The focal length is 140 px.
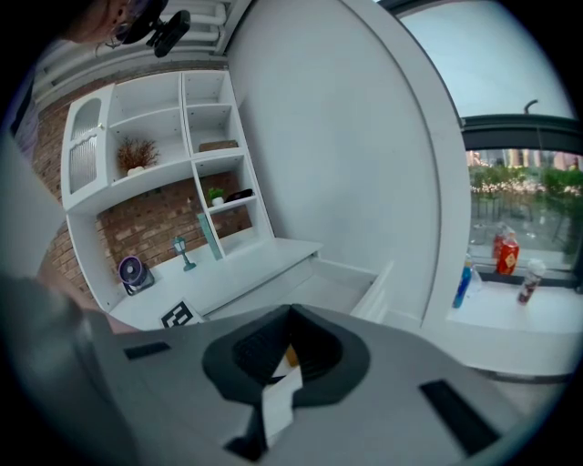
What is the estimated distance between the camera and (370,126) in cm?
34.7

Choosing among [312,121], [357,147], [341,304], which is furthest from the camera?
[312,121]

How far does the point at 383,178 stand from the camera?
0.391m

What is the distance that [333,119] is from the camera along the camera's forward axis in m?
0.418

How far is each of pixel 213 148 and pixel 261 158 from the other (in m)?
0.312

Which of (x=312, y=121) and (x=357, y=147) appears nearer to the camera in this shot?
(x=357, y=147)

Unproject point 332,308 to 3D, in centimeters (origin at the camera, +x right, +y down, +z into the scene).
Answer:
(11.2, 20.6, 34.7)

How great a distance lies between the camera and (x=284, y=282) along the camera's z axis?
460 millimetres

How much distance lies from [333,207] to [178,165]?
747 millimetres

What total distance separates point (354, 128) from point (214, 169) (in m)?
0.740

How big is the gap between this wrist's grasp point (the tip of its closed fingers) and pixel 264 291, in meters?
0.344

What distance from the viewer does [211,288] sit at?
375 millimetres

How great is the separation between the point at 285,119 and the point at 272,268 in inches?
27.38

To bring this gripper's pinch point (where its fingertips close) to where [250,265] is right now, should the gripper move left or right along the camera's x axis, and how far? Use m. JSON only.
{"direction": "left", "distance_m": 0.142}

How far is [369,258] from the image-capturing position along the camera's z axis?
540mm

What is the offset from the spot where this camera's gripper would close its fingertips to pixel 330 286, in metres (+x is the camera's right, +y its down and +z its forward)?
(0.137, 0.121, 0.333)

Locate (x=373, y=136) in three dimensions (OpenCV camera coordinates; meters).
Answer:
(0.270, -0.326, 0.354)

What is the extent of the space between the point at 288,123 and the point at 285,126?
0.073 ft

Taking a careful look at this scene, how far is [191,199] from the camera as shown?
2.504ft

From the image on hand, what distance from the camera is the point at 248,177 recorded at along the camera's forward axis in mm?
708

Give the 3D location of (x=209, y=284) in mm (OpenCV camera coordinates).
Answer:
(-276, 167, 408)

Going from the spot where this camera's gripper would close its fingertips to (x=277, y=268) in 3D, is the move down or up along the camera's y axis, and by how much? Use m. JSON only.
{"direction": "down", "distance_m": 0.049}

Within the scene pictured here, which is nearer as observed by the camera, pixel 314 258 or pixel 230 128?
pixel 314 258

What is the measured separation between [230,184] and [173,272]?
26.37 inches

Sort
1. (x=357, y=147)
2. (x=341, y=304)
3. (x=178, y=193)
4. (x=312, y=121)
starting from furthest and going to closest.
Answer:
(x=178, y=193) → (x=312, y=121) → (x=357, y=147) → (x=341, y=304)

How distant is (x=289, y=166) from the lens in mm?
672

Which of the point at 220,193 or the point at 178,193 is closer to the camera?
the point at 220,193
